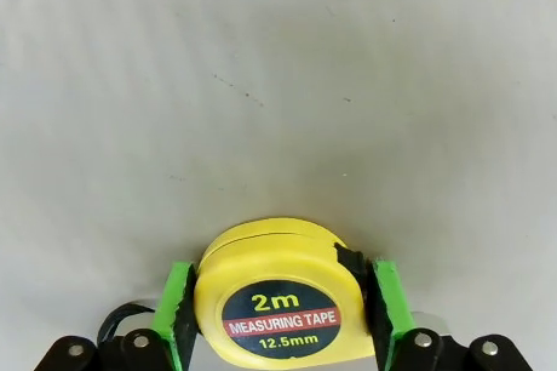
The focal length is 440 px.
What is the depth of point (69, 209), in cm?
14.8
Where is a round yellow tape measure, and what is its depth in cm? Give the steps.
Location: (280, 307)
Edge pixels: (195, 308), (357, 281)
Span in pixels = sqrt((357 - 195)^2 + (308 - 281)^2) = 164 px
Real span ≈ 4.8 cm
Distance from the camera = focal length * real span / span in pixels = 440 * 4.8 / 164 = 12.9 cm
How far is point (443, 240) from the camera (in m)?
0.14
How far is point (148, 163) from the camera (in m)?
0.14
